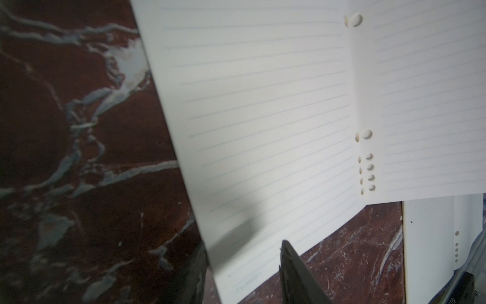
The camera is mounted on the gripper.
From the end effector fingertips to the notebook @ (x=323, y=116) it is 4.0 inches.
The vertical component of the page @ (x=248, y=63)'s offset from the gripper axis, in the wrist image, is 3.4 inches up.
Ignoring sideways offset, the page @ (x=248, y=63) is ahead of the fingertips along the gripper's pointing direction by 2.0 inches.
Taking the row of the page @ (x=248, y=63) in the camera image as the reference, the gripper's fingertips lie below it.
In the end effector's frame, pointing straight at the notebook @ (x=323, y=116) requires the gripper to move up.
